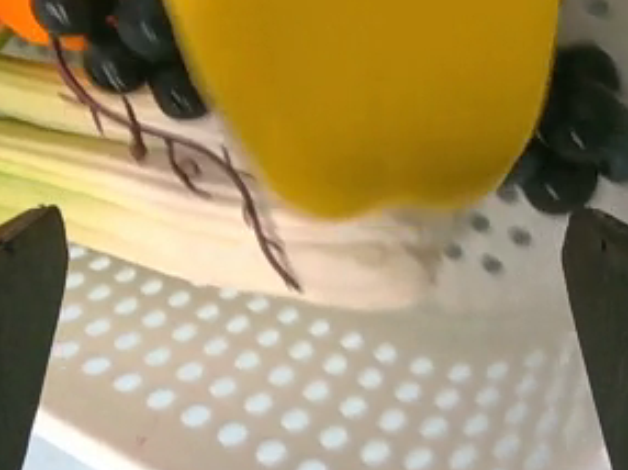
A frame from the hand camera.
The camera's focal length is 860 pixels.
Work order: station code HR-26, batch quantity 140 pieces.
How far does pixel [433, 82] lie from the point of view of this shot? Reply in plain English. The distance between the lens and pixel [433, 82] is 6.0 inches.
does the camera sit more than 10 inches from the white perforated basket at [334, 451] No.
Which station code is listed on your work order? The station code is HR-26.
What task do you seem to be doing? Picking or placing produce
how far between pixel [431, 69] and pixel [433, 82]
Reply in plain English. Measured in 3D, the distance from pixel [431, 69] to pixel [433, 82] is 0.1 inches.
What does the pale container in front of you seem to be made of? Plastic
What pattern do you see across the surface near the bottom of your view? It has rows of small round or oval holes.
